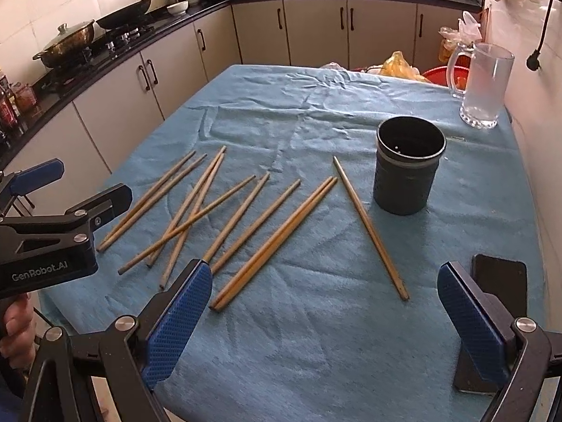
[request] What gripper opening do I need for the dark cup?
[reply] around 70 mm
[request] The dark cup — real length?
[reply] around 122 mm
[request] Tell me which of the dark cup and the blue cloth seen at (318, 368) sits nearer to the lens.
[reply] the blue cloth
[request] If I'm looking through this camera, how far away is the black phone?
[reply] around 277 mm
